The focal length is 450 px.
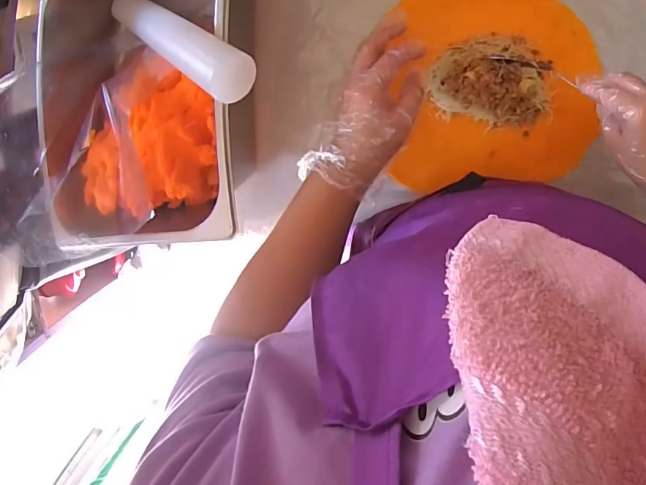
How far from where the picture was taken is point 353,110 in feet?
1.242

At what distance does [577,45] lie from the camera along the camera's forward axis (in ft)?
1.321

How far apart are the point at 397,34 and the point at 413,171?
0.534 feet

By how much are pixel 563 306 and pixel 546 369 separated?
0.031 metres

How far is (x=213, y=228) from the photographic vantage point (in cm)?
41.8

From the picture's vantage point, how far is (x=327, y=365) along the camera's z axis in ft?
0.626

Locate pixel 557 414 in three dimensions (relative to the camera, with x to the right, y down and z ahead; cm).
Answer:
(5.6, 4.3, 9.4)

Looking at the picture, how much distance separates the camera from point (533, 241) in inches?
5.94

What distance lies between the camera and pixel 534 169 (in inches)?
17.92

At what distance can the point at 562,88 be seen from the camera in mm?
417

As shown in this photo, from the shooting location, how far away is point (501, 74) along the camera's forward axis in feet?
1.284

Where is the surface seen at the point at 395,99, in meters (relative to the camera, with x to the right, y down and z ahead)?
(0.058, -0.127, 0.384)

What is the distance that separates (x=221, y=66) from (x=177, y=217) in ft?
0.759

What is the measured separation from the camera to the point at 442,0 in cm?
41.9

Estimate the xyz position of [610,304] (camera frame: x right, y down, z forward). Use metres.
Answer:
(0.093, 0.020, 0.124)

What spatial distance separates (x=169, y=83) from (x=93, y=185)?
144mm
